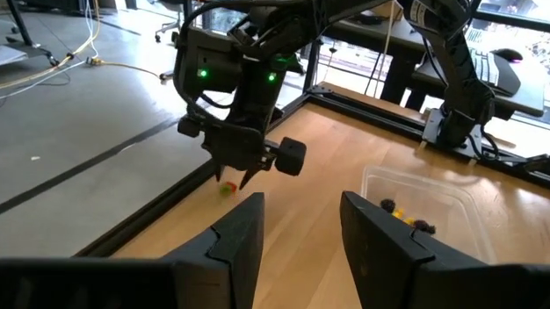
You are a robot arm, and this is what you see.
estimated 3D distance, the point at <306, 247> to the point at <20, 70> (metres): 3.076
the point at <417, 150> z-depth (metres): 0.618
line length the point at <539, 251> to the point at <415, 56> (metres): 0.627
